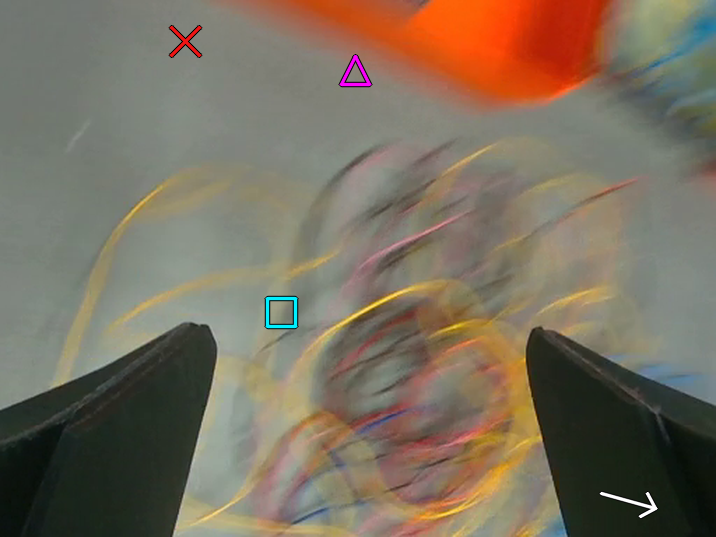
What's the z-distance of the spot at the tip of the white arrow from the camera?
roughly 7.9 centimetres
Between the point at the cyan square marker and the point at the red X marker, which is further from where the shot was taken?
the point at the cyan square marker
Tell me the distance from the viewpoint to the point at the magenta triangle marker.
roughly 29.4 centimetres
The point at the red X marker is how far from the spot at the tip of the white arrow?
roughly 25.8 centimetres
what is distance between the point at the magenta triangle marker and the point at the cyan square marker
roughly 13.5 centimetres
